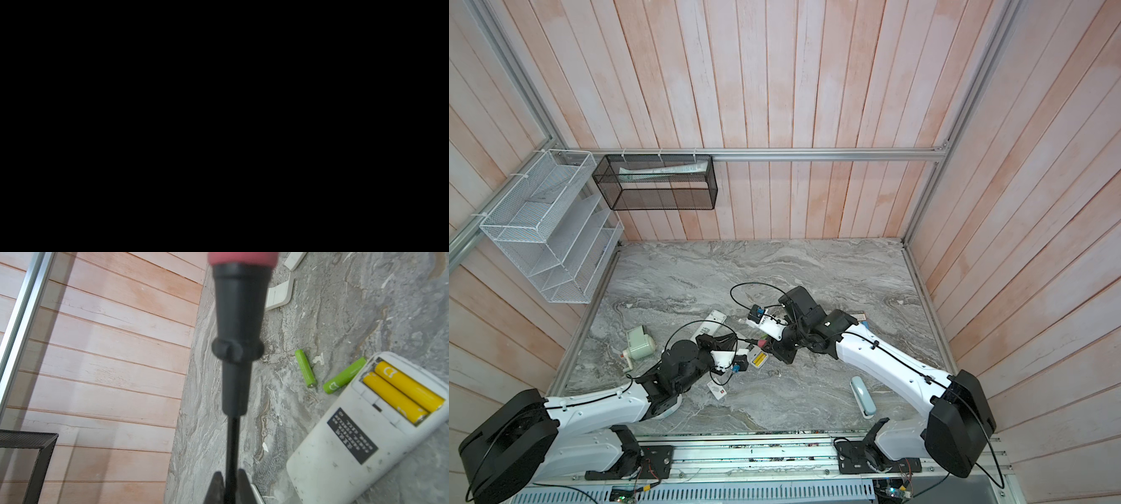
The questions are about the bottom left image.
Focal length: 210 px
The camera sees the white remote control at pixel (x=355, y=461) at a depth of 14.8 centimeters.
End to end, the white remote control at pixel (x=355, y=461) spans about 13.2 centimeters.
